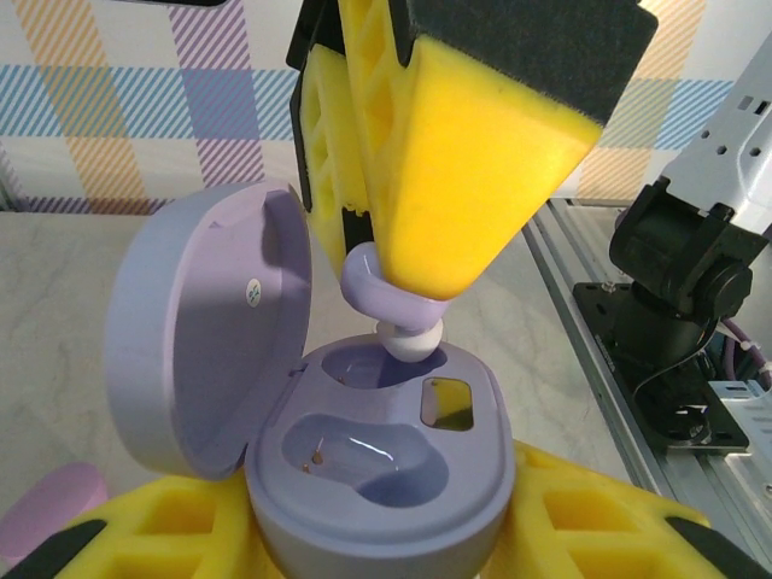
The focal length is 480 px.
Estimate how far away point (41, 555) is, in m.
0.053
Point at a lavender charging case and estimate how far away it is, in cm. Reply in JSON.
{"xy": [215, 391], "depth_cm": 7.4}
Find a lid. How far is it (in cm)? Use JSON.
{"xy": [210, 308], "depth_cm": 7.3}
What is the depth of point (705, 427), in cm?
34.8
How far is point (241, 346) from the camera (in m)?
0.084
